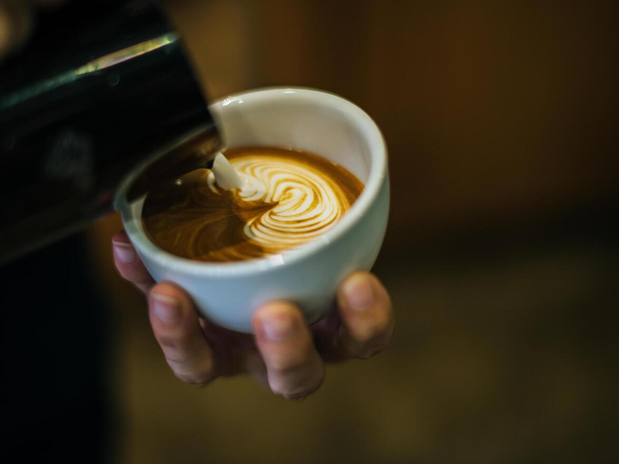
1. Tell me the distance between the spot at pixel (x=223, y=230) and the spot at pixel (x=301, y=270).
A: 2.1 inches
B: 3.4 inches
A
2. Find the depth of the spot at pixel (x=223, y=230).
A: 20.6 inches
B: 12.3 inches
B
3. What's the distance from my viewpoint to the white ceramic cup?
A: 6.8 inches
B: 15.9 inches
C: 10.4 inches
C
4. What's the distance to the spot at pixel (x=181, y=91) from the camera position?
A: 29.0 inches
B: 10.2 inches
C: 6.0 inches
D: 17.2 inches
B
5. please estimate depth for the spot at pixel (x=30, y=148)
A: 5.3 inches
B: 17.5 inches
C: 9.7 inches
C
6. From this vantage point, how far off is the spot at pixel (x=301, y=270)?
A: 6.0 inches
B: 10.5 inches
B
